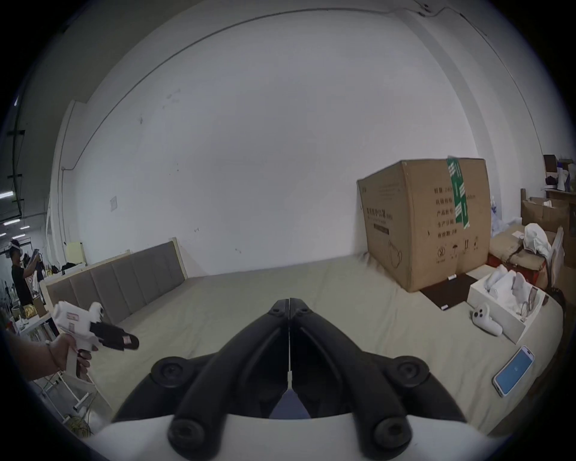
How far off is the surface at <207, 250> from whoever took this picture? Use inches.
Answer: 49.8
Could you estimate how far the surface at <221, 116> is from the camera? Use inches.
Answer: 42.7
Find the depth of the surface at <234, 121>. Use inches.
Answer: 42.5
Not the pixel distance, the real one: how far is the surface at <142, 192> from the surface at <234, 121>? Use inches.
Answer: 45.9
